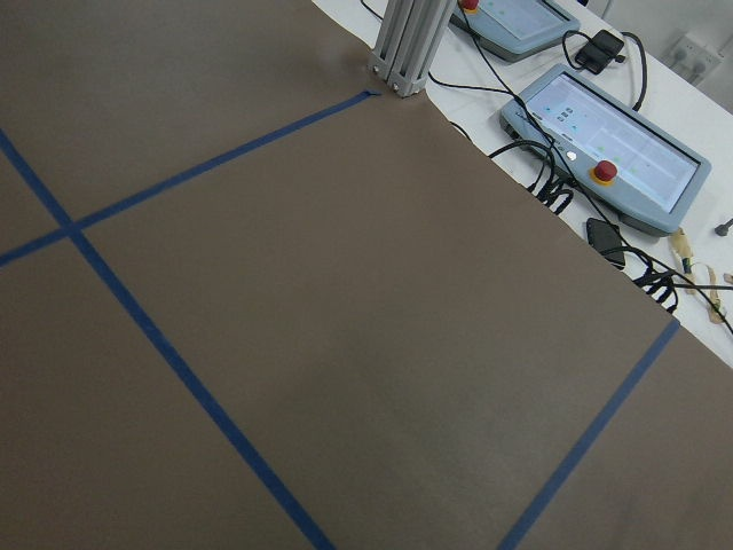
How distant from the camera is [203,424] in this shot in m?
0.37

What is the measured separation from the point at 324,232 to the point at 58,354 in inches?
9.07

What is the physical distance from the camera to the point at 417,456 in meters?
0.39

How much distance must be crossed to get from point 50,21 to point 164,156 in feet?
0.71

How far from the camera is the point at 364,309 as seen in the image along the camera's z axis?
1.474 ft

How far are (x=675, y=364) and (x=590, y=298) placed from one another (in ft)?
0.32

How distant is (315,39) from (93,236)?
14.33 inches

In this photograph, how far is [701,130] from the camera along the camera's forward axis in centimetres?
94.2

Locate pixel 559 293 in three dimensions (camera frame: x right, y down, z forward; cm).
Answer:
(18.6, 2.0, 51.4)

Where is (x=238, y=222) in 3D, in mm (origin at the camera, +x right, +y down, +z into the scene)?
(-113, -44, 465)

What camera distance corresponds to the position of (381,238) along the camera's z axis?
0.50 m

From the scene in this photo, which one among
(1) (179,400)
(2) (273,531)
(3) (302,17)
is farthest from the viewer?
(3) (302,17)

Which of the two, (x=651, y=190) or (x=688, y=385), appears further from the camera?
(x=651, y=190)

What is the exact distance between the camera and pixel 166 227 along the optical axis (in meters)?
0.44

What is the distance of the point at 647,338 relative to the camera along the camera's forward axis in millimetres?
510

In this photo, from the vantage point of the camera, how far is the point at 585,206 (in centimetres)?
74.2

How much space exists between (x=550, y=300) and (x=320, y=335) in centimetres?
22.9

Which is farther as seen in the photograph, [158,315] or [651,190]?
[651,190]

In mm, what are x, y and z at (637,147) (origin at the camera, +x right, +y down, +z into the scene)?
(413, -193, 810)

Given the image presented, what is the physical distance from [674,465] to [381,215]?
1.090ft

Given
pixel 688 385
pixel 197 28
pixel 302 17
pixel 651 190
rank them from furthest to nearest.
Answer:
pixel 651 190 > pixel 302 17 > pixel 197 28 > pixel 688 385

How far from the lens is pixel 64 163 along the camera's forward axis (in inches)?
17.86
